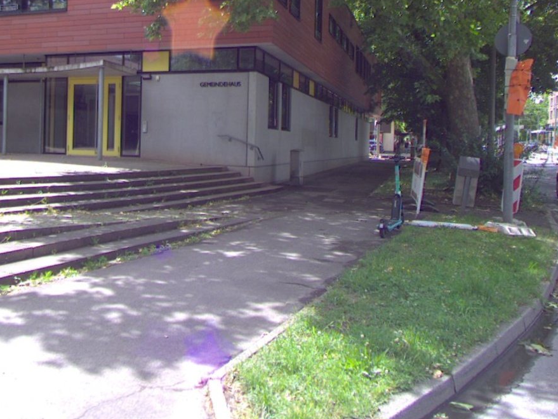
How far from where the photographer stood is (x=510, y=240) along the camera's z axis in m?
9.85

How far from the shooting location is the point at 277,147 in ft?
68.4

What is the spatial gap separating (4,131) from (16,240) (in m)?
14.0

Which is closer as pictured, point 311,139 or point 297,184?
point 297,184

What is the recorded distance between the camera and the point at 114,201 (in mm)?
10756

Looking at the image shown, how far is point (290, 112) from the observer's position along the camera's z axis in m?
23.1

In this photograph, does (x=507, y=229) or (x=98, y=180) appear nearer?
(x=507, y=229)

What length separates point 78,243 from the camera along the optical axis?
7040 mm

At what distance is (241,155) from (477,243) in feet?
33.0

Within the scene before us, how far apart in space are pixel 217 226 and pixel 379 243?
92.3 inches

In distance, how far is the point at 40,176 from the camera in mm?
10575

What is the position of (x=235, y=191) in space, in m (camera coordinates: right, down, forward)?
(-1.04, -0.40, 15.11)

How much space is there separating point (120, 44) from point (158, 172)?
594cm

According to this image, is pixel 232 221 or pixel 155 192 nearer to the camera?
pixel 232 221

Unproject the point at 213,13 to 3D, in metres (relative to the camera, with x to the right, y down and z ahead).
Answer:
(-1.28, -3.77, 12.42)

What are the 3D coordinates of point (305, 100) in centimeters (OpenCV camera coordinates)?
(98, -412, 2533)

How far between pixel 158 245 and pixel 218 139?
35.2ft

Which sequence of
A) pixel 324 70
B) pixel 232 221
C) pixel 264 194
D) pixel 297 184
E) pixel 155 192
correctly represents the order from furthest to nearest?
pixel 324 70, pixel 297 184, pixel 264 194, pixel 155 192, pixel 232 221

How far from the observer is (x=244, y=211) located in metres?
11.9

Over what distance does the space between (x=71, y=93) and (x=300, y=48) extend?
305 inches

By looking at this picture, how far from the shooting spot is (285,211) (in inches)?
487

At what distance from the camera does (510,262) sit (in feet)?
26.7

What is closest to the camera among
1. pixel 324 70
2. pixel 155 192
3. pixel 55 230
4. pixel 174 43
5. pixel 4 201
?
pixel 55 230
